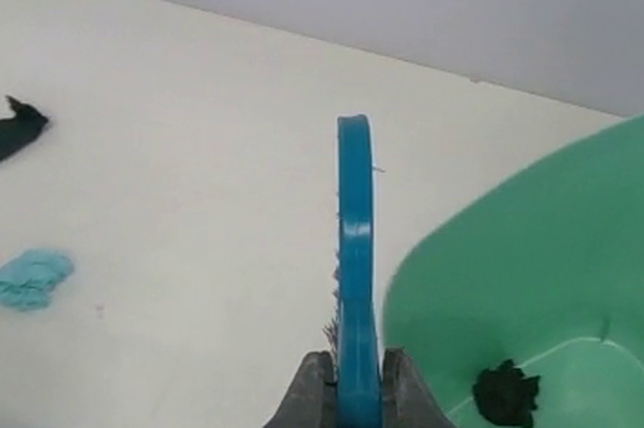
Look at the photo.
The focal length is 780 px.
How wide is the black scrap at 503,392, so I know how far to open the claw?
1. 3.6 inches
2. 2.5 inches
3. 1.8 inches

3. 1.8 inches

how far is it the black scrap at 503,392 to the blue brush at 354,252
1. 8.6 inches
2. 30.8 inches
3. 16.3 inches
4. 4.5 inches

3. 16.3 inches

What is the distance between the camera and the black scrap at 503,392?
1. 42.6 inches
2. 20.5 inches

2. 20.5 inches

